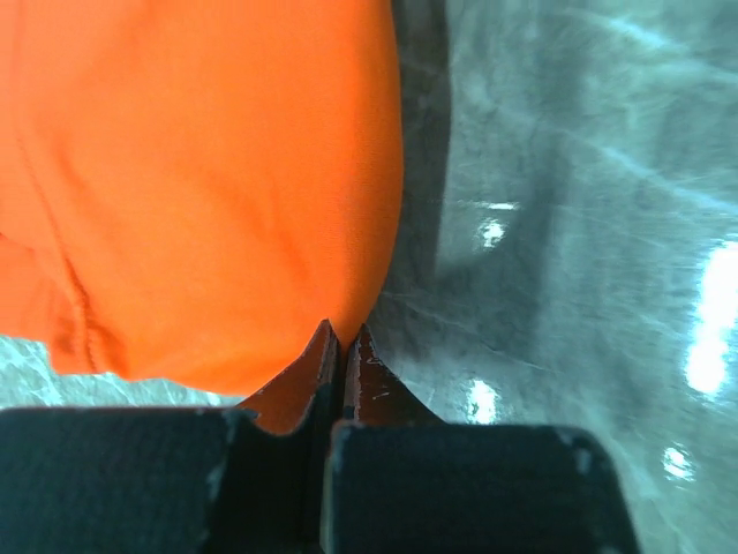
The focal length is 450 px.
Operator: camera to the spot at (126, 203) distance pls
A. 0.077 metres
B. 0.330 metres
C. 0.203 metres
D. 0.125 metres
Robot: C
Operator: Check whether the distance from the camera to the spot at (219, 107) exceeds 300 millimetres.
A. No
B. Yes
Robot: A
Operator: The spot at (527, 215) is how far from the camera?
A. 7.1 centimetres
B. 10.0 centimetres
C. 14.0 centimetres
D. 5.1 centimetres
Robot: C
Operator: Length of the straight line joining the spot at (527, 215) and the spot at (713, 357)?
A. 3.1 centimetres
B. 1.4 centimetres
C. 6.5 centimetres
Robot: C
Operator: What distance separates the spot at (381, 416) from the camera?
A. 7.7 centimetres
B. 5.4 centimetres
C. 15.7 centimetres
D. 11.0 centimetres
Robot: A
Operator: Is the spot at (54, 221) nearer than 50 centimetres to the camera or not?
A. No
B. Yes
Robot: B
